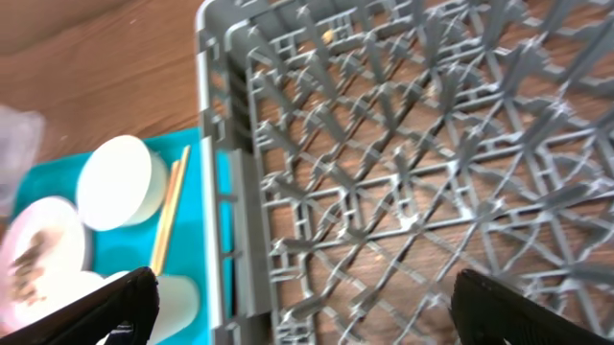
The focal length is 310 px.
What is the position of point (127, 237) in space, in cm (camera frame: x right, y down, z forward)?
(-23.9, 8.9, 41.8)

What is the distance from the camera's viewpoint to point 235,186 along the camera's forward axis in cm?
30.9

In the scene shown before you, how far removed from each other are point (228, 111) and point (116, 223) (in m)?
0.200

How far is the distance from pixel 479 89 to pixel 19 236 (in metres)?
0.663

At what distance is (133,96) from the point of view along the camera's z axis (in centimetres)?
49.1

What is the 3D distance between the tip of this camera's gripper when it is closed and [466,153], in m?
0.207

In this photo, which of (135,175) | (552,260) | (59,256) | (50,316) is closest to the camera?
(50,316)

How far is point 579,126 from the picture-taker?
0.261 m

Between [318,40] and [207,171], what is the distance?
6.96 inches

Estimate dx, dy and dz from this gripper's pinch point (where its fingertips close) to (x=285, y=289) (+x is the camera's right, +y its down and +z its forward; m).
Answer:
(-0.020, 0.089, 0.229)

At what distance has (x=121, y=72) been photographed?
0.518m

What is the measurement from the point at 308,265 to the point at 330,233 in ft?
0.133

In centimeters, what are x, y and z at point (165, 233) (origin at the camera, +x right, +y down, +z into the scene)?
(-17.5, 7.9, 39.2)

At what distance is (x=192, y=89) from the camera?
0.449 metres

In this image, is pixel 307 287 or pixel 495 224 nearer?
pixel 495 224

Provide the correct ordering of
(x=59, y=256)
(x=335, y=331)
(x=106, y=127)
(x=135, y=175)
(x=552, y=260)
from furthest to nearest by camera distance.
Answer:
(x=106, y=127) → (x=59, y=256) → (x=135, y=175) → (x=335, y=331) → (x=552, y=260)

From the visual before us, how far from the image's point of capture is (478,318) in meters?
0.082

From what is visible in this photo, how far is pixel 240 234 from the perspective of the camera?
296 mm

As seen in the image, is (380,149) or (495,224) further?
(380,149)

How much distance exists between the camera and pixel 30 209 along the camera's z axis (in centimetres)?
48.2

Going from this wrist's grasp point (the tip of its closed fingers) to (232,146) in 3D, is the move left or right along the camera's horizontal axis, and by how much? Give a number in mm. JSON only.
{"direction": "left", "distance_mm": 73}

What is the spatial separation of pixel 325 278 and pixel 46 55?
27.89 inches

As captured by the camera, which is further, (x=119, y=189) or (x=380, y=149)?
(x=119, y=189)

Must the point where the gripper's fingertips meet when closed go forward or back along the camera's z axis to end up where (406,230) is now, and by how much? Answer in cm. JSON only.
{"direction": "forward", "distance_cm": 19.3}

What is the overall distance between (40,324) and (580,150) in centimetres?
35.2

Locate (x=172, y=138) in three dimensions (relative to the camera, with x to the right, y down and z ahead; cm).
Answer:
(-17.9, -4.4, 42.2)

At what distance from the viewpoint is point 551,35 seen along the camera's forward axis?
28.7 centimetres
